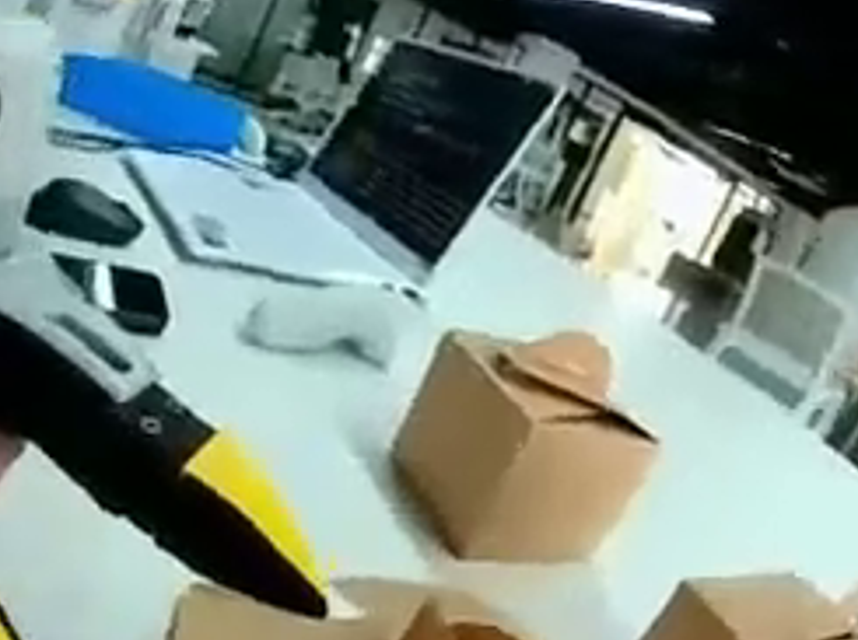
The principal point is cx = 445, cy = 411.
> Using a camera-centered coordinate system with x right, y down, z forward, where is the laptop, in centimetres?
(-1.9, -31.2, 77.1)
